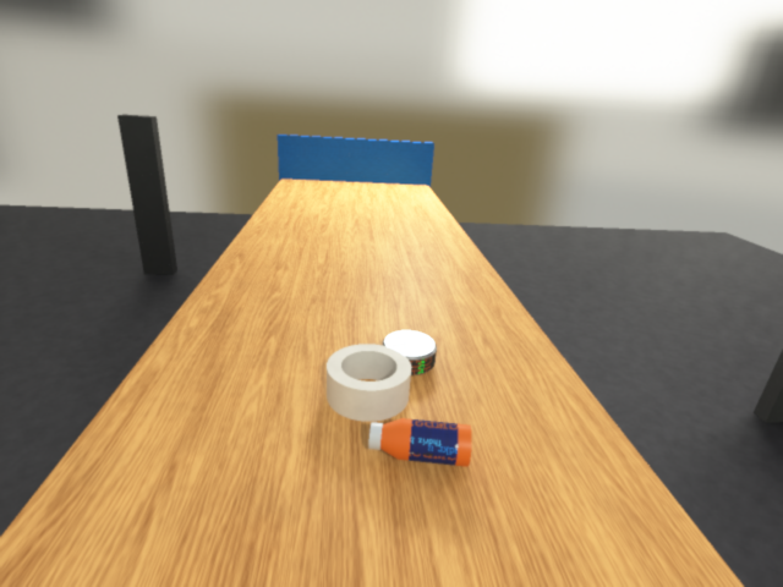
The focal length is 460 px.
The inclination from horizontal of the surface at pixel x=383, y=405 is 90 deg.
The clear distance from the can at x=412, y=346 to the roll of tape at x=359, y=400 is 0.3 in.
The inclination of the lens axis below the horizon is 24 deg.
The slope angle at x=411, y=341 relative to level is 0 deg.
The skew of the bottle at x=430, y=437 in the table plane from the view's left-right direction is 5 deg.
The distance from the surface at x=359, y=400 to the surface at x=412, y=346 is 6.0 in.
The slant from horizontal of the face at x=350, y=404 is 90 deg.
